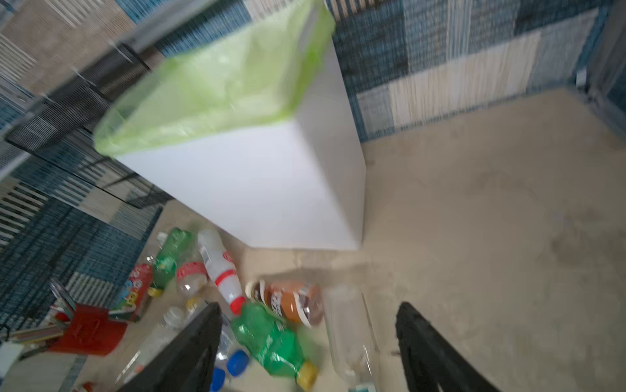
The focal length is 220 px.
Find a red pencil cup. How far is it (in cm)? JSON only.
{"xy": [92, 335], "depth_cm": 48.6}
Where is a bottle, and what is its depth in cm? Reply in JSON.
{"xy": [261, 332], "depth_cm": 34.1}
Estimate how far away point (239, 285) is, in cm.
45.4
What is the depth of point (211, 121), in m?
0.21
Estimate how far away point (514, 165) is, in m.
0.38
